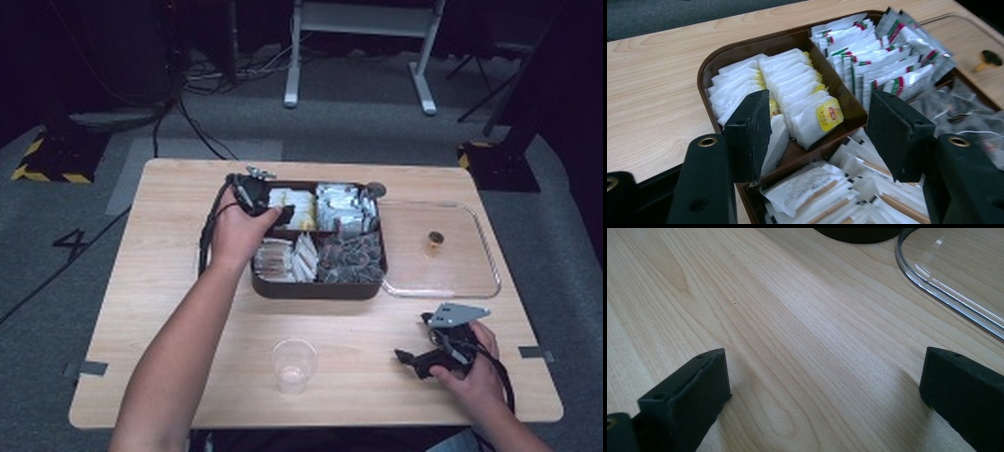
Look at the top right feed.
> I need the actual distance from the white tea bags at (794,93) to the dark brown compartment tray at (707,70), not the on-screen one.
A) 5.7 centimetres
B) 8.3 centimetres
B
> How far off is pixel (857,58) from whoever took this picture?
A) 35.6 centimetres
B) 21.6 centimetres
B
> Would you say pixel (906,187) lies more than 30 centimetres from where the camera is?
A) Yes
B) No
B
